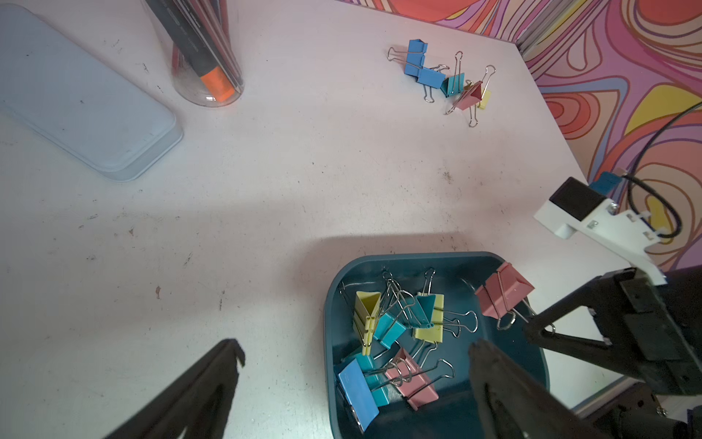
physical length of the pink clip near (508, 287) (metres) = 0.057
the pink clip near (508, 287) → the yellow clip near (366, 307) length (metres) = 0.154
